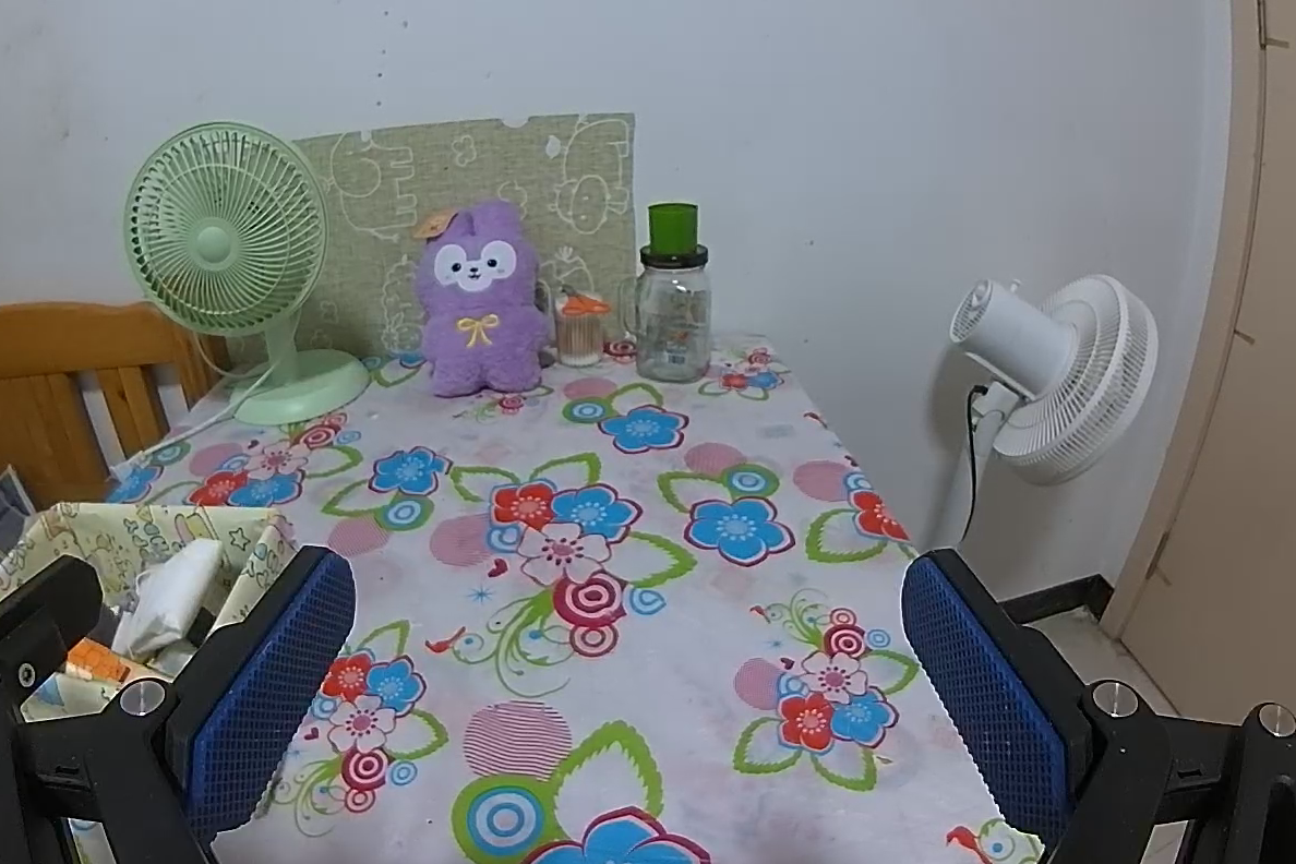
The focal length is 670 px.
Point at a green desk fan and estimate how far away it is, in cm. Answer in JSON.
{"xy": [223, 218], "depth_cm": 52.7}
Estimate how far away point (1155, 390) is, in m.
0.955
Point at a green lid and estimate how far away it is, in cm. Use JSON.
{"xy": [671, 218], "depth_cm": 66.8}
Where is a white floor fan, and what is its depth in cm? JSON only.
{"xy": [1070, 361], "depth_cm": 69.7}
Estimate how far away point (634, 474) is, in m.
0.560
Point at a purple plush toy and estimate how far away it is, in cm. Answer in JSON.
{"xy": [477, 273], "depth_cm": 70.6}
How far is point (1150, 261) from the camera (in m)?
0.875
